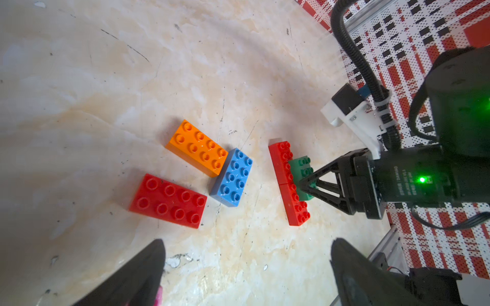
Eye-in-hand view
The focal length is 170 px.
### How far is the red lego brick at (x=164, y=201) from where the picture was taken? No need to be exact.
16cm

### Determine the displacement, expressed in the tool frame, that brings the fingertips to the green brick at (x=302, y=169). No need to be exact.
9cm right / 6cm down / 17cm forward

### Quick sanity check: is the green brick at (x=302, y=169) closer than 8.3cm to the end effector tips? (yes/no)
no

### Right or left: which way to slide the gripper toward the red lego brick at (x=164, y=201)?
left

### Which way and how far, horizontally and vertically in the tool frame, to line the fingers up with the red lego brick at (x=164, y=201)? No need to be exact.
8cm left / 2cm down

